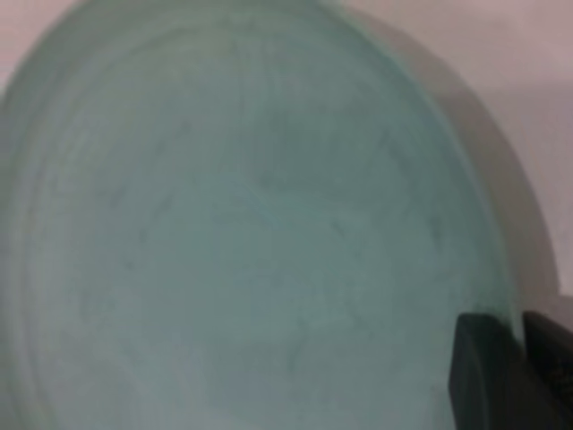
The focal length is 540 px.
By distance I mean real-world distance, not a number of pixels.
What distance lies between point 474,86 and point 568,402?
7.9cm

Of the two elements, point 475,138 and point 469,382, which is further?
point 475,138

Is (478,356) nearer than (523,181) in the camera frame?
Yes

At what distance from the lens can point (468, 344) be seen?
0.365 feet

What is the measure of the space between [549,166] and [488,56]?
0.03 m

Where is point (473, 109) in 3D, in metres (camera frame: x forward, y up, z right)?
(0.141, 0.028, 0.049)

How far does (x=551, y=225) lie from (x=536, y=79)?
0.118ft

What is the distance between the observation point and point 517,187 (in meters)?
0.14

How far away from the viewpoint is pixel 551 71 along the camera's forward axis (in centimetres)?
13.2

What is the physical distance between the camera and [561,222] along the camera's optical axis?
0.14m

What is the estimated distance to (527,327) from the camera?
0.12 m

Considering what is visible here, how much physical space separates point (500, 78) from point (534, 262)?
47mm

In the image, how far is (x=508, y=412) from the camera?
87mm

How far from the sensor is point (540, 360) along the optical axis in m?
0.12

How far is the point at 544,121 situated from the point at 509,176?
0.02 meters

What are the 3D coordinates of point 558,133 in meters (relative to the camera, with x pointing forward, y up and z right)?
(0.135, 0.021, 0.068)

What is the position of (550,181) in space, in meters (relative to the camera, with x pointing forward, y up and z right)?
(0.136, 0.009, 0.066)

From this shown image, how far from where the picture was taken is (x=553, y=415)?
0.282 ft

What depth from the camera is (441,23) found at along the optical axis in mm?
147

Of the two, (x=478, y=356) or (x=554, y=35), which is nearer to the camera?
(x=478, y=356)

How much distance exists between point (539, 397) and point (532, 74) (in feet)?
0.26
